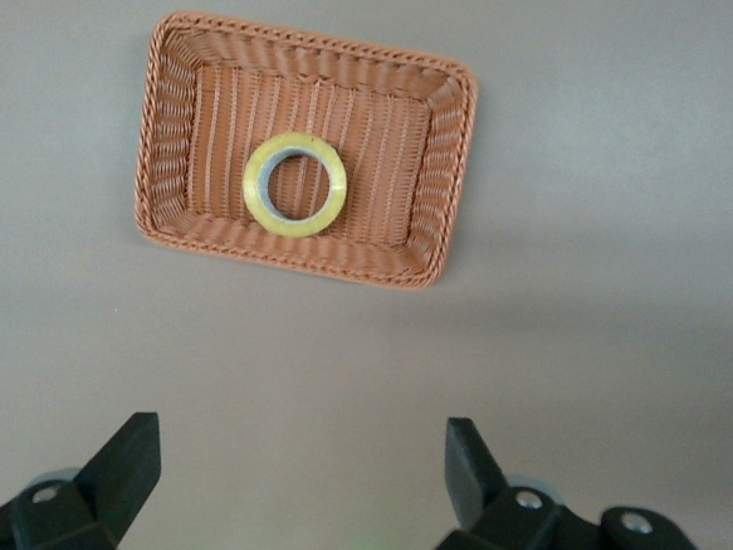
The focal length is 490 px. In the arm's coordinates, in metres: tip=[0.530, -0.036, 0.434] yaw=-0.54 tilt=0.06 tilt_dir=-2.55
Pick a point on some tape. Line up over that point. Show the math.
Tape: pixel (284, 146)
Going straight down, the gripper lands at: (333, 268)
Offset right in the image ≈ -0.048 m
Offset up in the image ≈ 0.133 m
Image right, in the arm's axes = (cos(yaw), sin(yaw)) = (cos(-0.54), sin(-0.54)) = (0.858, -0.514)
Image up, in the arm's axes = (-sin(yaw), cos(yaw)) = (0.514, 0.858)
Move = offset right × image right + offset up × image up = -0.048 × (0.858, -0.514) + 0.133 × (0.514, 0.858) = (0.027, 0.139) m
New position = tip + move = (0.530, -0.036) + (0.027, 0.139) = (0.557, 0.103) m
Distance to move = √(0.027² + 0.139²) = 0.142 m
Lined up already (within 0.02 m)? 0.142 ≥ 0.02, so no
